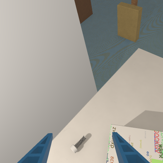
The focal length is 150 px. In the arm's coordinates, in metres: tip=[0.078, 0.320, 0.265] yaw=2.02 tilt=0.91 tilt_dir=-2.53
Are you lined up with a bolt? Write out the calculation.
Bolt: at (77, 144)
Spot straight below the gripper: (102, 160)
Offset right in the picture ~ -0.055 m
Offset up in the picture ~ 0.034 m
Picture right, in the arm's axes = (cos(yaw), sin(yaw)) = (cos(2.02), sin(2.02)) = (-0.434, 0.901)
Picture up, in the arm's axes = (-sin(yaw), cos(yaw)) = (-0.901, -0.434)
Move = offset right * picture right + offset up * picture up = -0.055 * (-0.434, 0.901) + 0.034 * (-0.901, -0.434) = (-0.007, -0.064) m
Goal = tip + move = (0.078, 0.320) + (-0.007, -0.064) = (0.071, 0.256) m
Distance to move = sqrt((-0.007)**2 + (-0.064)**2) = 0.064 m
Lined up (within 0.02 m)? 0.064 >= 0.02, so no
